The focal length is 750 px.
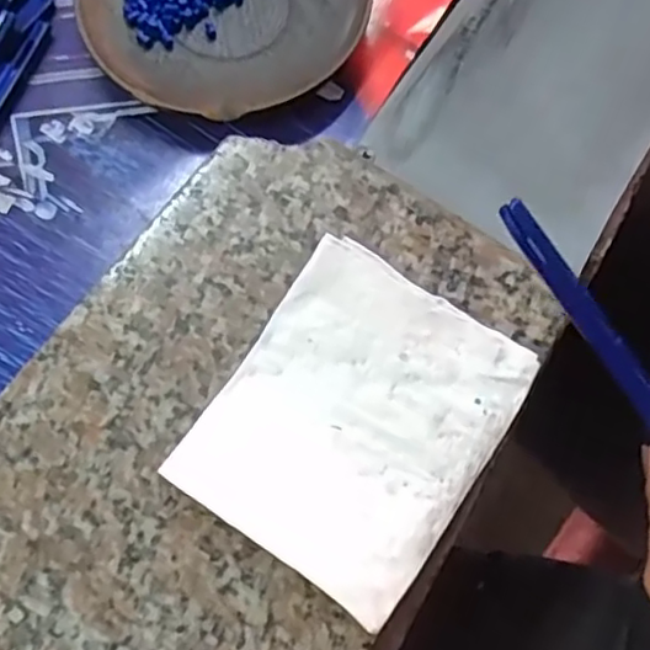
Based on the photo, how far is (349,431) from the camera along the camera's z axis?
0.227 m

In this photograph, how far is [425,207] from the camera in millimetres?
254

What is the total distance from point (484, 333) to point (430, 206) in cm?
4.9

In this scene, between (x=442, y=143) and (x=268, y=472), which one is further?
(x=442, y=143)

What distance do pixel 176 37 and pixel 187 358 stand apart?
0.141 meters

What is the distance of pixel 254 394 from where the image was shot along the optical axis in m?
0.229

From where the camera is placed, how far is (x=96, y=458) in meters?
0.223

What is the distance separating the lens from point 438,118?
0.282m

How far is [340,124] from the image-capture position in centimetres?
28.8

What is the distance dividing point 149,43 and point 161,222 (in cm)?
8.9

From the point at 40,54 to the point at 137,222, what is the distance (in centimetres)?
8.8

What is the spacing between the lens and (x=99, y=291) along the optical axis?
23.9 cm

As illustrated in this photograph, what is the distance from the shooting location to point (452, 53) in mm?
292

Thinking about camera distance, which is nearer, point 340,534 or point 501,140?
point 340,534

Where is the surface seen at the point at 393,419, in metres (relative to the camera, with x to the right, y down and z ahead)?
(0.021, 0.028, 0.229)

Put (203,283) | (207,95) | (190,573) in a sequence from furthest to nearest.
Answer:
(207,95)
(203,283)
(190,573)

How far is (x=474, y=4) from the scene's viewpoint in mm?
299

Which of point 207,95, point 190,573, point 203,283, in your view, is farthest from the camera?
point 207,95

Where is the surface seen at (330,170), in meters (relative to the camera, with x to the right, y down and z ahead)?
(0.002, -0.053, 0.257)

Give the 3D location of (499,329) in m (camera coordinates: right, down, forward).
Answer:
(0.056, 0.001, 0.242)

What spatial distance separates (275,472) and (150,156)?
0.443 ft

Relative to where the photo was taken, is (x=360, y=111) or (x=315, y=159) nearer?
(x=315, y=159)

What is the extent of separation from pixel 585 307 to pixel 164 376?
0.408ft
